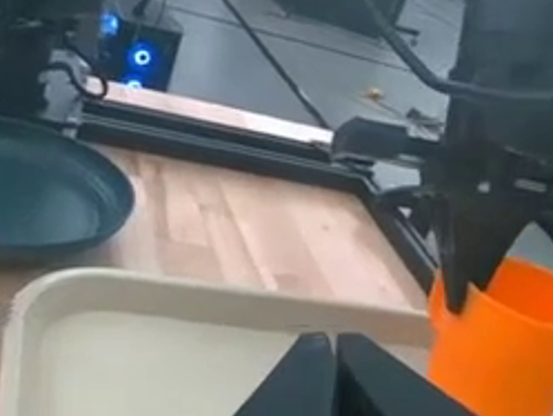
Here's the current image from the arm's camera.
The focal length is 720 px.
> What is the direct line distance between the surface at (43,81) and the surface at (538,259)? No need to be exact.
3.0 m
> How far from the camera would you say the surface at (538,259) is? No need to be exact.
3.3 m
> What's the straight distance from the surface at (283,41) over to the surface at (405,285)? No need to be exact.
4.4 m
> Estimate the distance from the camera to the surface at (283,41). No need to be exact.
4.8 m
> Less than 7.9 m from the camera: is that where the surface at (549,245) is?
Yes
> distance from camera to the surface at (316,65)? No need to be exact.
4.6 m
> farther from camera: the surface at (265,341) or the surface at (405,285)?
The surface at (405,285)
